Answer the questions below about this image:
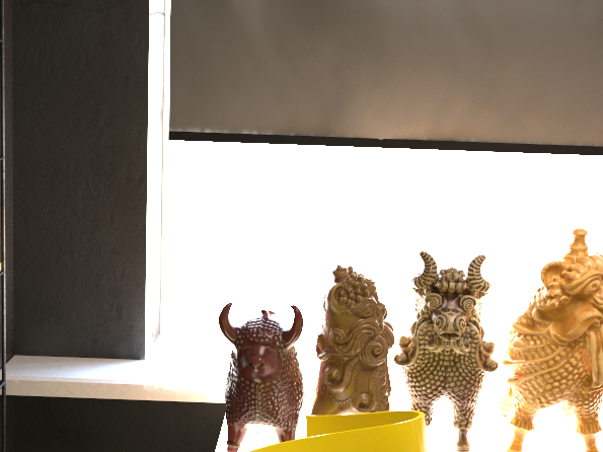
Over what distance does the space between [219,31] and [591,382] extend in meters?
1.51

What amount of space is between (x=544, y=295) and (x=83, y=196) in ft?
4.95

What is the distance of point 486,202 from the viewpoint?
126 inches

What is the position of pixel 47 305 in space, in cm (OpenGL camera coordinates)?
(-84, -26, -302)

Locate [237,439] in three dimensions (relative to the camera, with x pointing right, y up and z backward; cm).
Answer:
(-17, -56, -244)

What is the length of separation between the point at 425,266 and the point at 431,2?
0.93m

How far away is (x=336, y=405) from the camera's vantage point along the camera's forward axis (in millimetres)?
2396

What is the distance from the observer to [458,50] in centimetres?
280

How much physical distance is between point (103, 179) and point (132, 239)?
8.5 inches

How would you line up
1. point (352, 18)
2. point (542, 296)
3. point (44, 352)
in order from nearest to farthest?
point (542, 296) → point (352, 18) → point (44, 352)

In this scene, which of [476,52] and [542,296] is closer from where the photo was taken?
[542,296]

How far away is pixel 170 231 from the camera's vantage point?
325 cm

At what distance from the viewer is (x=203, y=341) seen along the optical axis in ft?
10.7

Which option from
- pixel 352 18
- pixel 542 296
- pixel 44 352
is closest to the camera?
pixel 542 296

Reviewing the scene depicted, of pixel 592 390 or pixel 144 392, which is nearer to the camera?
pixel 592 390

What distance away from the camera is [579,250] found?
7.56 ft

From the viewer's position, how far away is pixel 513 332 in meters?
2.39

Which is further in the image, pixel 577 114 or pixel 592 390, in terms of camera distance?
pixel 577 114

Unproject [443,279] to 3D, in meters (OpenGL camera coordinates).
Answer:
(0.36, -0.13, -2.30)

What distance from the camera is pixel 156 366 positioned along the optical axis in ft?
9.85

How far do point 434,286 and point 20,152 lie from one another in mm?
1442

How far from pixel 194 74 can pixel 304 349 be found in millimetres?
1042

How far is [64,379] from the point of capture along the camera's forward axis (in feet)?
9.46
